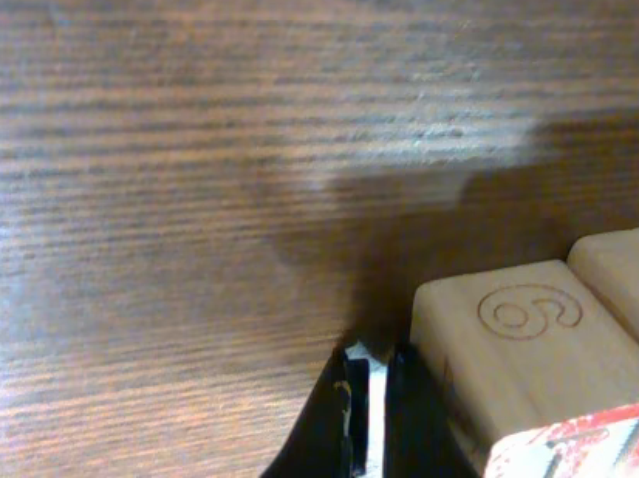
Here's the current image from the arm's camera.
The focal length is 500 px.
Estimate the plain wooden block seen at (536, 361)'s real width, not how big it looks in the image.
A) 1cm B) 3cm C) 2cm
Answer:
B) 3cm
